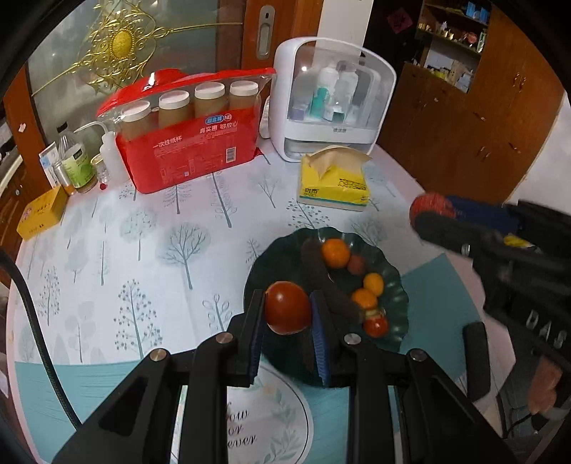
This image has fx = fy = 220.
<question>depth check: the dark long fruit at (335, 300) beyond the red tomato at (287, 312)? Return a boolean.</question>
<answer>True</answer>
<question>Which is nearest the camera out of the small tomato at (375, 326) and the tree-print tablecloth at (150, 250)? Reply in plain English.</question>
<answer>It looks like the small tomato is nearer.</answer>
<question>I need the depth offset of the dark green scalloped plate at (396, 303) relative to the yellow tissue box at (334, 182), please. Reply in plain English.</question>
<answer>My estimate is -8.9 centimetres.</answer>
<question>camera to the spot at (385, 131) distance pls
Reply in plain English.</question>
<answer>184.4 centimetres from the camera.</answer>
